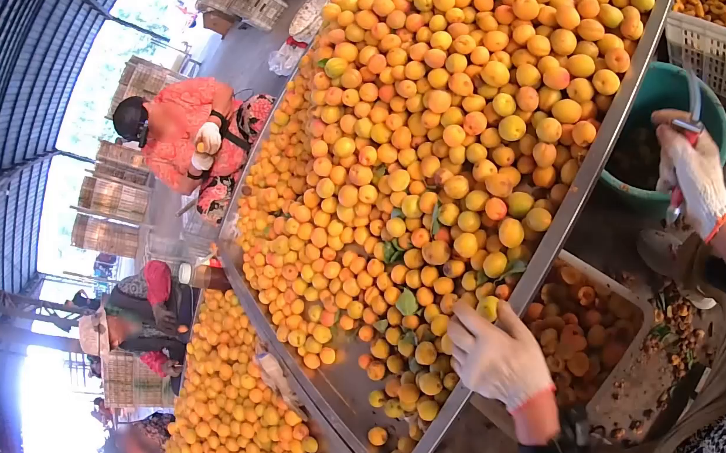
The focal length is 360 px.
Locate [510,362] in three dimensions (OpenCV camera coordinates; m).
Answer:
(0.159, 0.150, 0.352)

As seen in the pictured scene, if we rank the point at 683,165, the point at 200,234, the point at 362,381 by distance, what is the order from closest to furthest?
1. the point at 683,165
2. the point at 362,381
3. the point at 200,234

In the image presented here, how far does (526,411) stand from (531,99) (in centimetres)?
42.7

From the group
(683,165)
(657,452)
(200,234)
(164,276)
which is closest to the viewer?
(683,165)

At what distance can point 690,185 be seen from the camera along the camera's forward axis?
0.248 meters

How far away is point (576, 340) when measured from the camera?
50.7cm

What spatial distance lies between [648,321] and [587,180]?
0.279 meters

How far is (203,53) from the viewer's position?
4.823m

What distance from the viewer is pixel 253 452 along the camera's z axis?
30.79 inches

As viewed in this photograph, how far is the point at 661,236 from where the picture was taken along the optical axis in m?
0.585

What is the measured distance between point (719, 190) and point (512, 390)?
32.1 cm

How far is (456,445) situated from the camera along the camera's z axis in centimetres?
85.4

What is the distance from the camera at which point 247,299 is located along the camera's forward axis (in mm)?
926

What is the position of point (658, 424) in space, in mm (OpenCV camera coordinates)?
(651, 452, 515)

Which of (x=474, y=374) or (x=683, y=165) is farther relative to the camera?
(x=474, y=374)

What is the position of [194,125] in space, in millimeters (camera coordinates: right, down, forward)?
(-693, -408, 1296)

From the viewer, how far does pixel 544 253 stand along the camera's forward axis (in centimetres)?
42.9

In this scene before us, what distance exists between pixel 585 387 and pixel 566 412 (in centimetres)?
21.6

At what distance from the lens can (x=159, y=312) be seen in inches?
46.99

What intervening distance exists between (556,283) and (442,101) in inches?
15.27

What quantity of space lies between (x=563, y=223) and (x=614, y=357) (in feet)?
0.920

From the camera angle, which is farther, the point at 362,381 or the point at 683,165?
the point at 362,381
